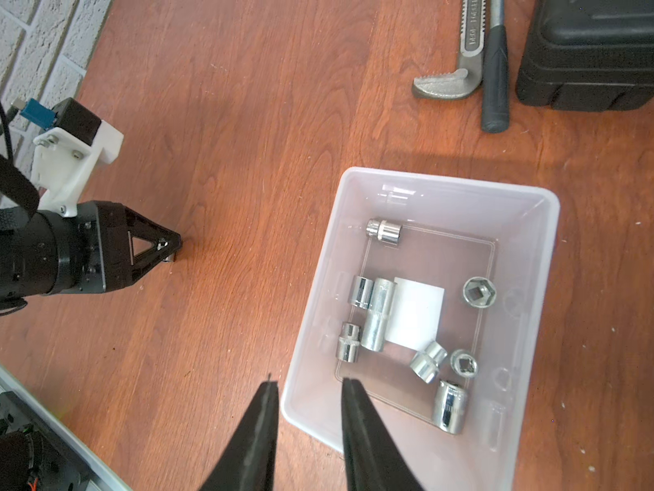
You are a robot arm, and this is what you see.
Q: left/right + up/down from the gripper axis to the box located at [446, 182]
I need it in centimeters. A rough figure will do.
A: Right 7 cm; up 5 cm.
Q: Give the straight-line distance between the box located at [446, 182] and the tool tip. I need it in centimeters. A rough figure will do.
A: 12 cm.
